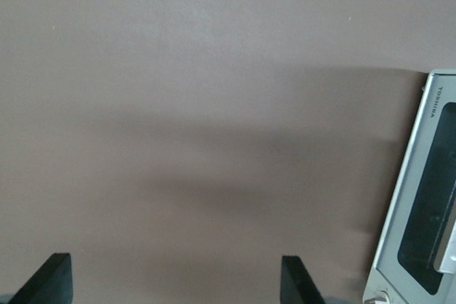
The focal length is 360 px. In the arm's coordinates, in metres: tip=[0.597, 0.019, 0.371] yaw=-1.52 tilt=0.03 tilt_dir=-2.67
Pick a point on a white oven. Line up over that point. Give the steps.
White oven: at (427, 280)
Spot straight below the gripper: (196, 130)
Gap right in the image ≈ 0.280 m
Gap up in the image ≈ -0.172 m
Image right, in the arm's axes = (cos(yaw), sin(yaw)) = (cos(-1.52), sin(-1.52)) = (0.051, -0.999)
Image up, in the arm's axes = (-sin(yaw), cos(yaw)) = (0.999, 0.051)
Move = gap right · image right + gap up · image up = 0.280 · (0.051, -0.999) + (-0.172) · (0.999, 0.051) = (-0.158, -0.288) m
Goal = tip + move = (0.597, 0.019) + (-0.158, -0.288) = (0.439, -0.269) m
Length of the move = √((-0.158)² + (-0.288)²) = 0.328 m
Lined up before moving (within 0.02 m)? 0.328 ≥ 0.02, so no
